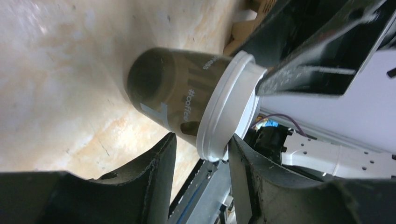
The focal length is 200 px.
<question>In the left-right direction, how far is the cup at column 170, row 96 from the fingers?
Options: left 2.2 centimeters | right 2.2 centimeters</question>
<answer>left 2.2 centimeters</answer>
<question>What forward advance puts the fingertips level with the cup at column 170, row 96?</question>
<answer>2.1 centimeters</answer>
